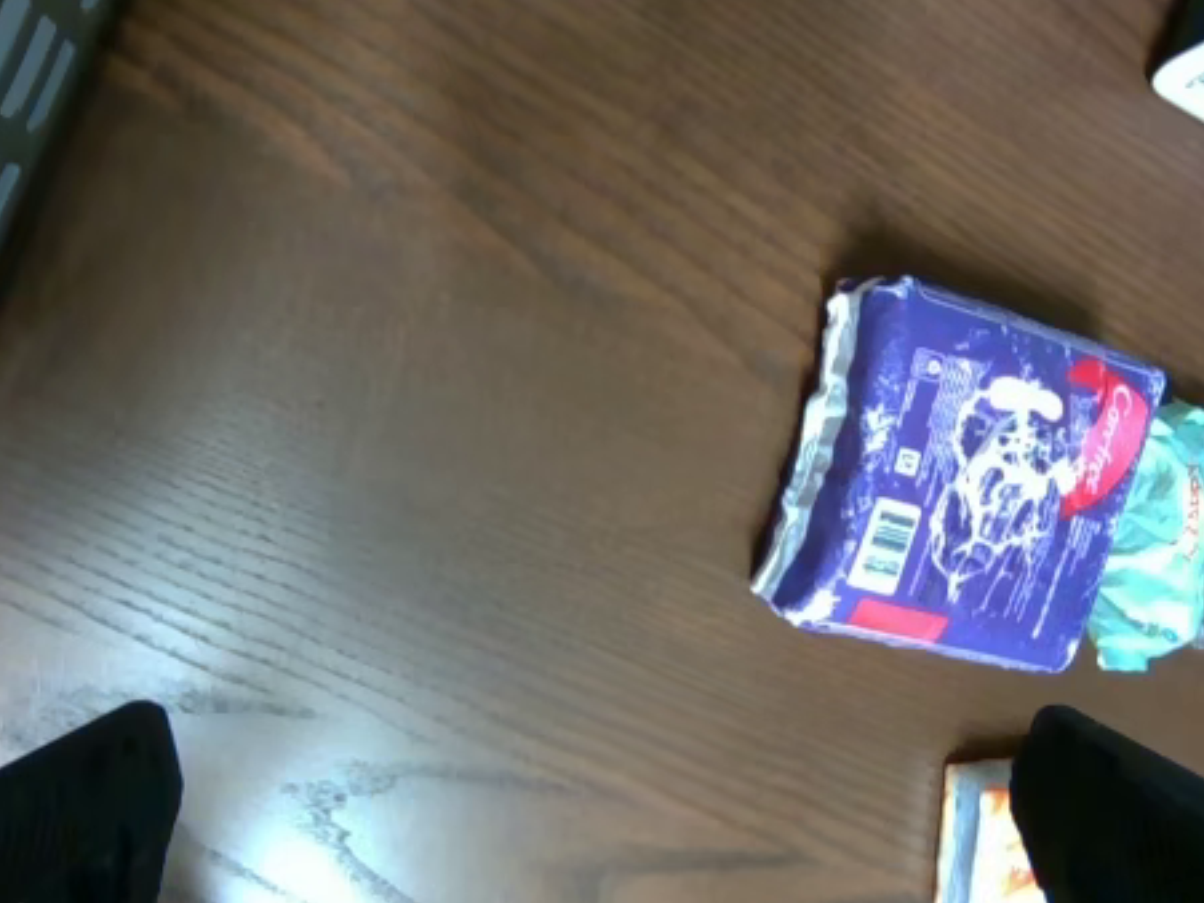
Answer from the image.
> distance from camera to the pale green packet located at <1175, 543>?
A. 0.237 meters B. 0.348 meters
B.
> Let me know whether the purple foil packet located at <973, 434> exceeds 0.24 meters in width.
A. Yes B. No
B.
